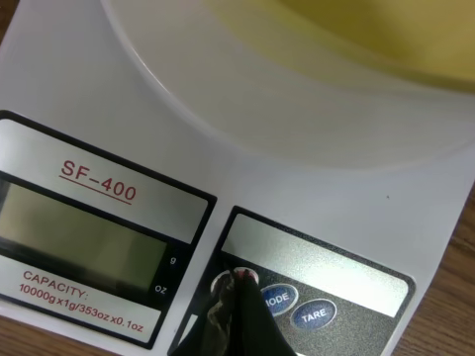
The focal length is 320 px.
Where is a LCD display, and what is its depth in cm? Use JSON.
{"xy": [114, 252], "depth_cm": 9.9}
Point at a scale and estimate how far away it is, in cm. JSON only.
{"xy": [109, 206], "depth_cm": 9.7}
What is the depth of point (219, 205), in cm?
9.9
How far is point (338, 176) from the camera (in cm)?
10.0
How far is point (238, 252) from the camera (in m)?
0.102
